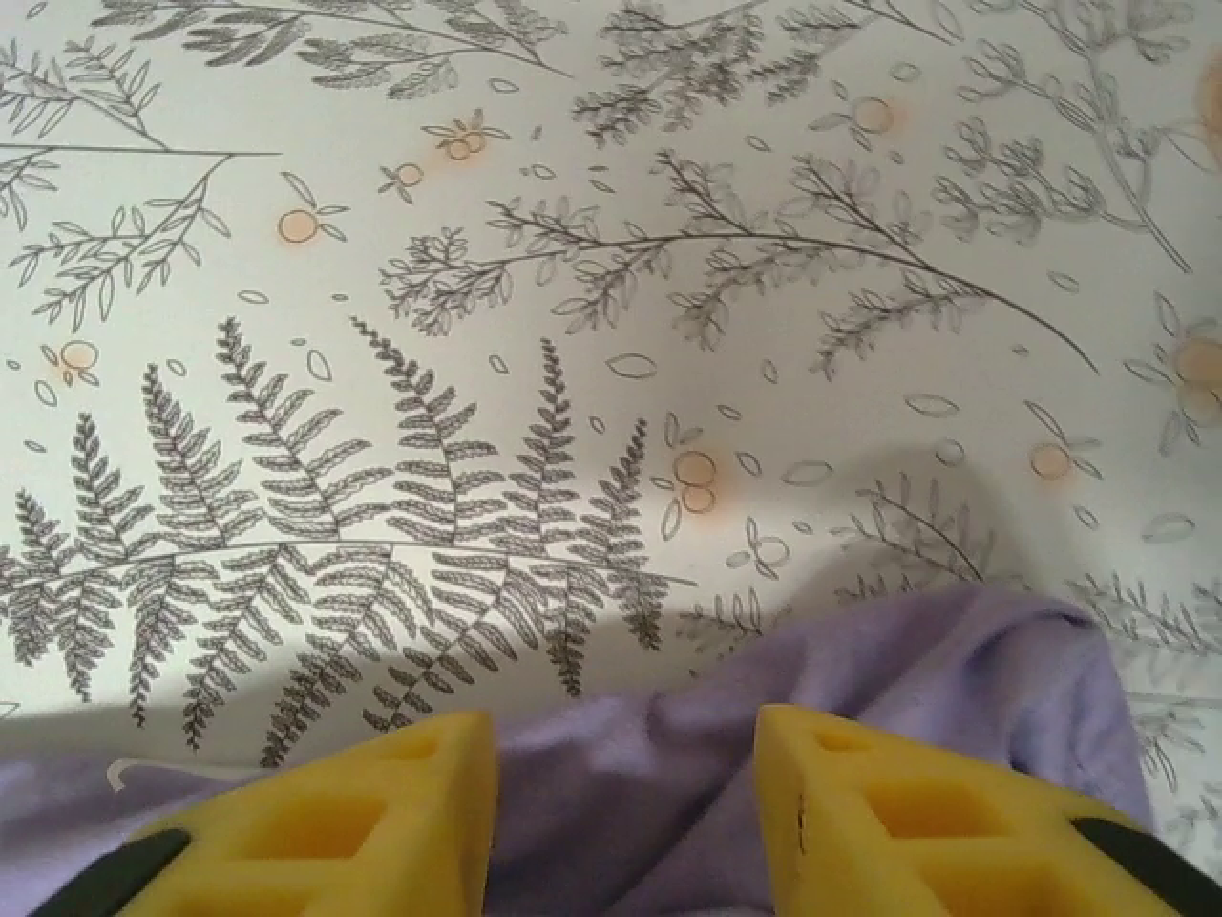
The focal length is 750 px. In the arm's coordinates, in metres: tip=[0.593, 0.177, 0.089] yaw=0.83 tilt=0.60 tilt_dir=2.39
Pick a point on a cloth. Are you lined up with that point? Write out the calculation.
Cloth: at (625, 816)
Spot straight below the gripper: (620, 679)
Error right in the picture ~ 0.000 m
Error up in the picture ~ -0.023 m
Picture right, in the arm's axes = (cos(yaw), sin(yaw)) = (cos(0.83), sin(0.83)) = (0.675, 0.738)
Picture up, in the arm's axes = (-sin(yaw), cos(yaw)) = (-0.738, 0.675)
Move = error right * picture right + error up * picture up = 0.000 * (0.675, 0.738) + (-0.023) * (-0.738, 0.675) = (0.017, -0.016) m
New position = tip + move = (0.593, 0.177) + (0.017, -0.016) = (0.610, 0.161) m
Length of the move = sqrt(0.017**2 + (-0.016)**2) = 0.023 m
Lined up (within 0.02 m)? 0.023 >= 0.02, so no
